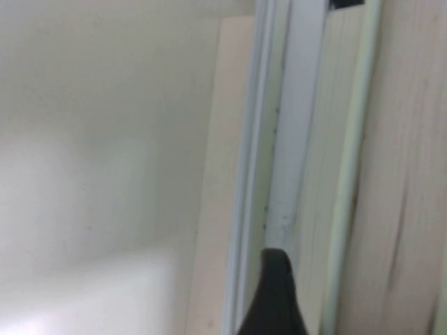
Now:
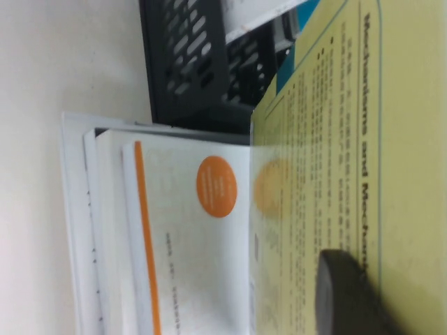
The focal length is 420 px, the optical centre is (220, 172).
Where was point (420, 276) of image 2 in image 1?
moved
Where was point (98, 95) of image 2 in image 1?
out of view
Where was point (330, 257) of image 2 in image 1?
on the gripper
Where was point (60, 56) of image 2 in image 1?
out of view
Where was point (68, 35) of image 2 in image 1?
out of view
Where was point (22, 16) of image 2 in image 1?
out of view
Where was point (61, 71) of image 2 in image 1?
out of view
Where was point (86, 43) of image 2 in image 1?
out of view
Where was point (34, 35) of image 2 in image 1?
out of view
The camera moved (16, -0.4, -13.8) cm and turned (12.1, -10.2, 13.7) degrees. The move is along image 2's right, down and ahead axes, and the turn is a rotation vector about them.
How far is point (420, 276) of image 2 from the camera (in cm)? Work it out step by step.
In image 1: it moved, so can't triangulate
Depth ≈ 7.7 cm
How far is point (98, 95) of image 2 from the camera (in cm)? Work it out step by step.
In image 1: out of view, so can't triangulate
Depth ≈ 41.5 cm
